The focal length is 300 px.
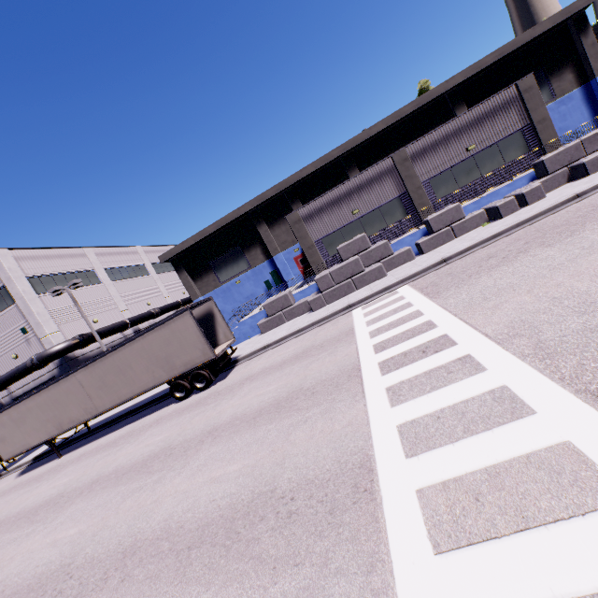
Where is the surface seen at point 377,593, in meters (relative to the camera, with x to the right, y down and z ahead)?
(0.79, 2.96, 3.00)

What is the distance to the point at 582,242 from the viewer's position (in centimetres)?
858

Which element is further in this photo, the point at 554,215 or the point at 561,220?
the point at 554,215

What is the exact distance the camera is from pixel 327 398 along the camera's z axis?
7.48m

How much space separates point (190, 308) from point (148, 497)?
941 centimetres

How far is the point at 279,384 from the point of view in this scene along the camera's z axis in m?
10.2

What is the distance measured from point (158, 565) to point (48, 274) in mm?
29251

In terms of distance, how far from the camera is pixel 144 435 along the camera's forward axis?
12.7m

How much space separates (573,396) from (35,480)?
2168 centimetres

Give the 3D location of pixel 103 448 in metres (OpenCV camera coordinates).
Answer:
(-9.34, 7.11, 14.27)

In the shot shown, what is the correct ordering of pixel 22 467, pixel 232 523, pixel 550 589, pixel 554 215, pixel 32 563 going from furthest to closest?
pixel 22 467
pixel 554 215
pixel 32 563
pixel 232 523
pixel 550 589

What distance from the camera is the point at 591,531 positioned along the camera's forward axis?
8.63 feet

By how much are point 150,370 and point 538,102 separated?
2679 cm

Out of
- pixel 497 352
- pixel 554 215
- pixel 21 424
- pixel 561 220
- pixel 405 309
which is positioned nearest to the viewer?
pixel 497 352

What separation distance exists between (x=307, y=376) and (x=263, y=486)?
14.2 feet

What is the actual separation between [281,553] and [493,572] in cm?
254

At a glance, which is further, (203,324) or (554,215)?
(203,324)

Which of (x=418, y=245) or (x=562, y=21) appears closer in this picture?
(x=418, y=245)

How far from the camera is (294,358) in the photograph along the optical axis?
481 inches

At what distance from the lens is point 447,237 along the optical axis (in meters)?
17.7

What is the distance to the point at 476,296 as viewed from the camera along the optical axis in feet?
28.7

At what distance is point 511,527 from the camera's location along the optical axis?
2.96m

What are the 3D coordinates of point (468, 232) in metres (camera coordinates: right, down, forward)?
(9.90, -3.90, 17.45)
